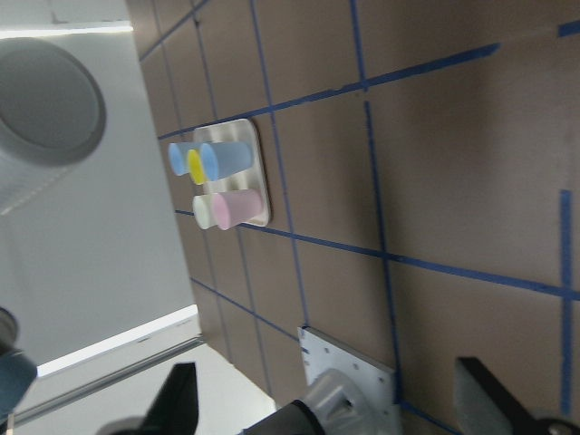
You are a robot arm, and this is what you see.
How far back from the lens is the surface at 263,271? About 95.6 cm.
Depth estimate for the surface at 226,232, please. About 107.4 cm.
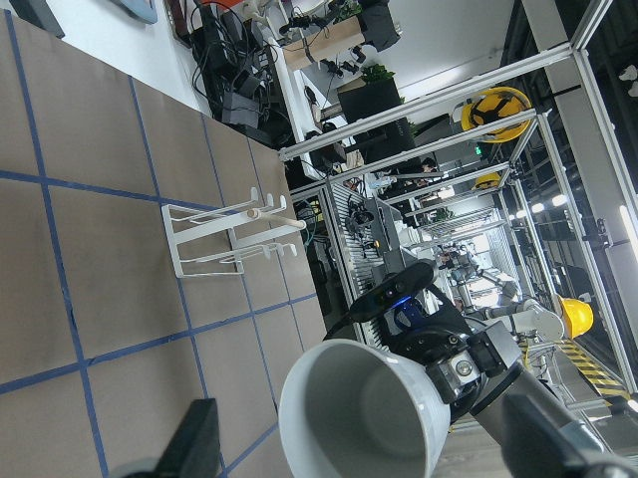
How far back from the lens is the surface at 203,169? About 100.3 cm.
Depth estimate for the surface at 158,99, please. About 90.7 cm.
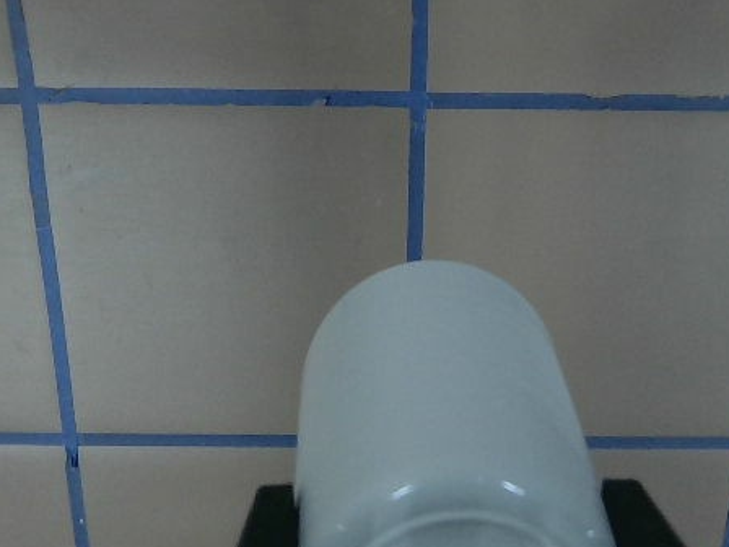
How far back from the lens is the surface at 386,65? About 45.2 cm.
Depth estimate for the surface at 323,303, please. About 50.5 cm.
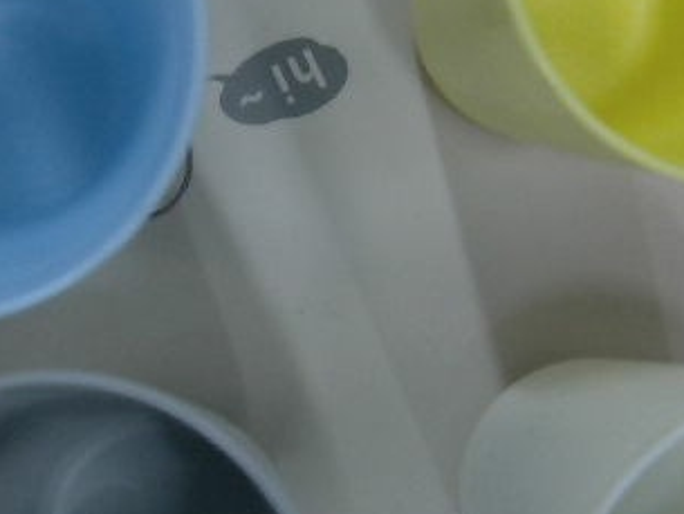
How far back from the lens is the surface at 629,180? About 23.6 cm.
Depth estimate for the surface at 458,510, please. About 23.6 cm.
